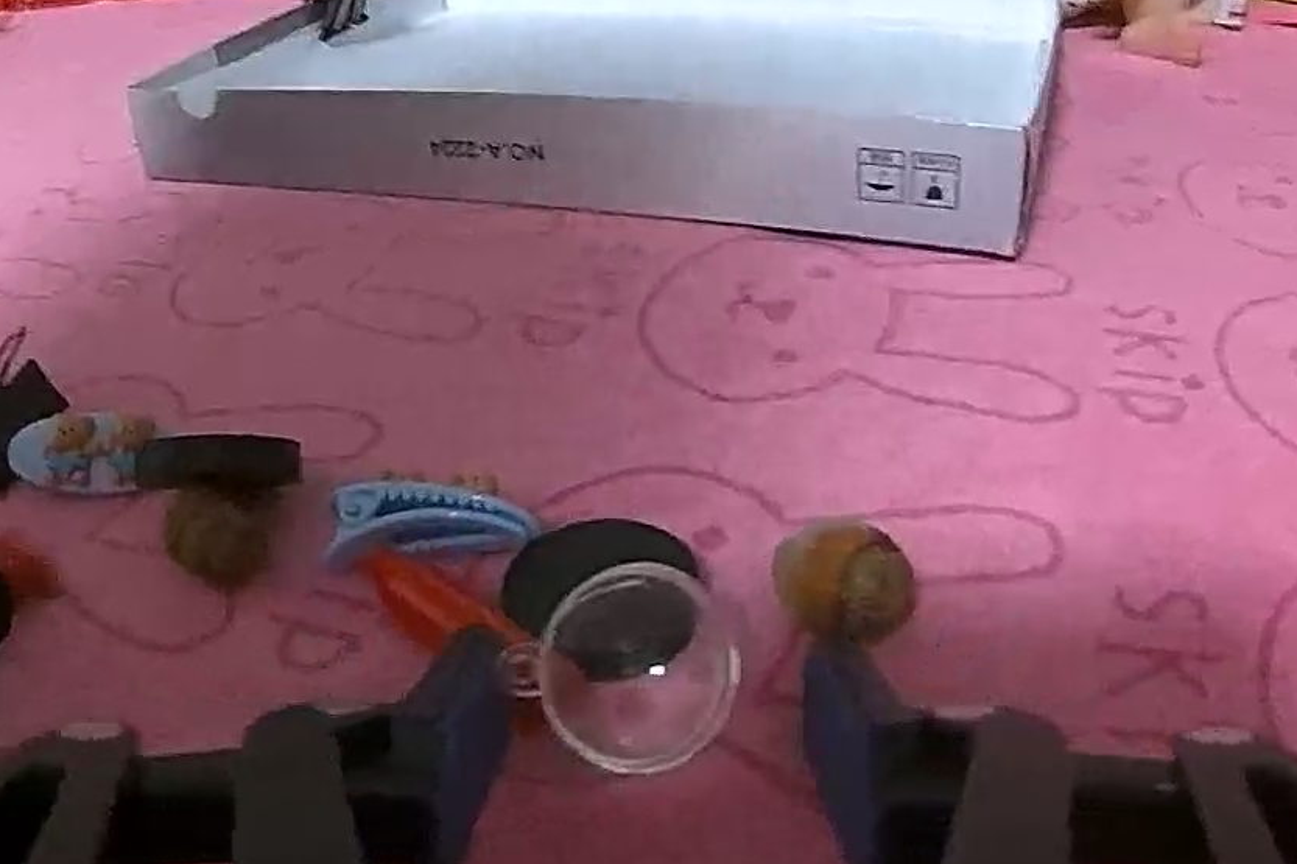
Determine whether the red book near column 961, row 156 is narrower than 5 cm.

The camera can't see the red book from here.

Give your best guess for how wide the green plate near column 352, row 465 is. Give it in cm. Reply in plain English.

There isn't a green plate in this view.

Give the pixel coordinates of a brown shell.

column 844, row 578

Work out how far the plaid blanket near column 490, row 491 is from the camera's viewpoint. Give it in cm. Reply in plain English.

I can't spot any plaid blanket.

